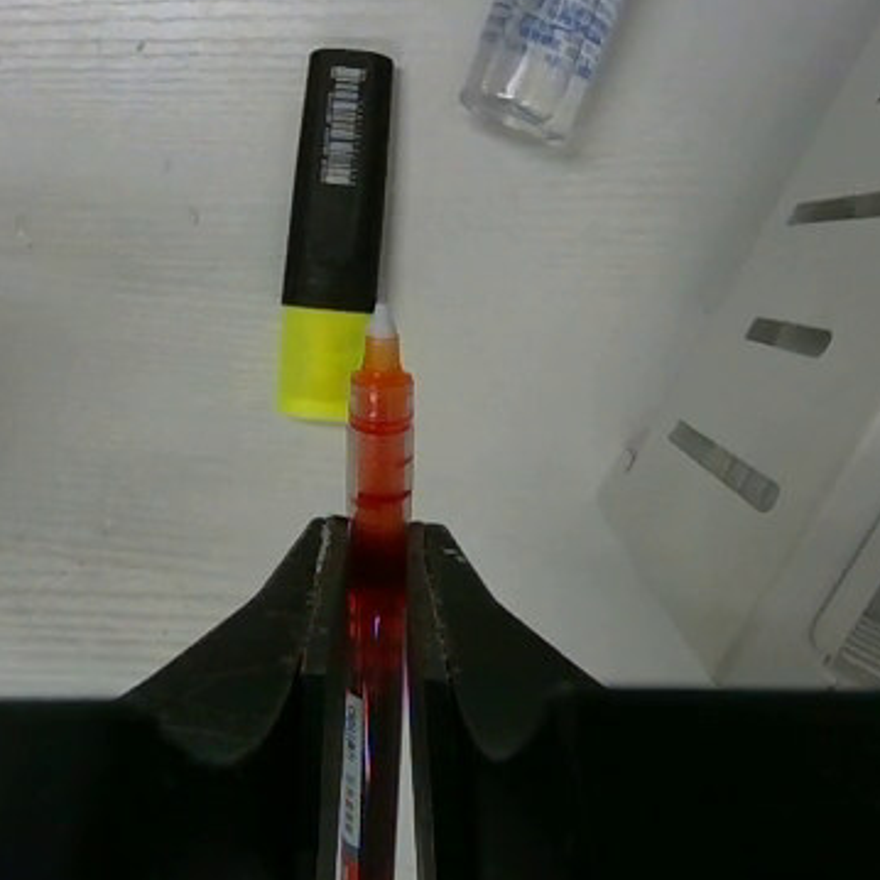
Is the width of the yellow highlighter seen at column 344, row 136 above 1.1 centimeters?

Yes

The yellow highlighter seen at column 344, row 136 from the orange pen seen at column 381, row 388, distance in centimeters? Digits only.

15

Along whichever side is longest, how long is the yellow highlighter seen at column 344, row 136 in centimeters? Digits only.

10

